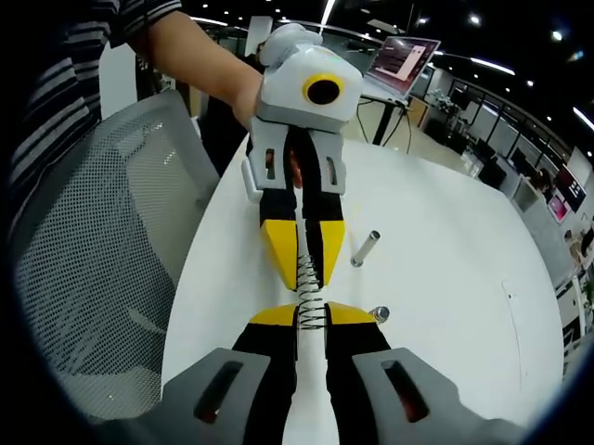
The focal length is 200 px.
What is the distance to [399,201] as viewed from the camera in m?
0.35

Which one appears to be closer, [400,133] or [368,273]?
[368,273]

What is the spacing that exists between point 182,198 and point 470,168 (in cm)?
531.7

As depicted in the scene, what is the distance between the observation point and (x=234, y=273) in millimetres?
203

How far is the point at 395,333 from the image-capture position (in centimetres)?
18.0

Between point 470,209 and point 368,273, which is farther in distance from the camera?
point 470,209

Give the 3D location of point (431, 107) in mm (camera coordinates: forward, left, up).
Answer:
(3459, -3073, 2747)

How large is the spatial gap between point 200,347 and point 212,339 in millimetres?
15

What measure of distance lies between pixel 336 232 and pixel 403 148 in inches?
131.13

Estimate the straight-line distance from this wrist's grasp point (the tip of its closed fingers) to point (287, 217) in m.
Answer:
0.07

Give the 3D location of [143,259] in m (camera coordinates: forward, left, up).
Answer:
(0.161, 0.178, -0.043)

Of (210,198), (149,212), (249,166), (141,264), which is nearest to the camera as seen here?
(249,166)

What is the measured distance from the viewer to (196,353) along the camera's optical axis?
0.442ft

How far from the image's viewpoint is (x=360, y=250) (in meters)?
0.22

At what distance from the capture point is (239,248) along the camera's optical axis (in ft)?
0.74

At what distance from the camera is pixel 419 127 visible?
3889mm

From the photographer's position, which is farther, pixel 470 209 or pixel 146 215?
pixel 470 209

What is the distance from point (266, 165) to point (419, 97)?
219.41 inches

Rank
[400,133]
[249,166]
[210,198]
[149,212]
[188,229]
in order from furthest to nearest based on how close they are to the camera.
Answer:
[400,133], [210,198], [188,229], [149,212], [249,166]

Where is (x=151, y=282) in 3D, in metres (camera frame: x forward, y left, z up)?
(0.165, 0.173, -0.071)

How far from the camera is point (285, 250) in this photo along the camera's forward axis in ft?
0.41

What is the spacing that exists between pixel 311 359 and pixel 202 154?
31.9 cm

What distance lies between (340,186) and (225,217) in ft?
0.56

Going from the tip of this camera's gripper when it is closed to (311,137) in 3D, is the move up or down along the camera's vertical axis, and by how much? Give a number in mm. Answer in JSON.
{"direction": "up", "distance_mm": 131}

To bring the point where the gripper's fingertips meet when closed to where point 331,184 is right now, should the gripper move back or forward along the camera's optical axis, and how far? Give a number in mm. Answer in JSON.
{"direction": "forward", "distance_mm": 28}

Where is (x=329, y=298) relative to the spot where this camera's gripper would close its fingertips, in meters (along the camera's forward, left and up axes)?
(0.078, -0.023, -0.024)

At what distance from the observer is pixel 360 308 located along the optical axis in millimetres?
199
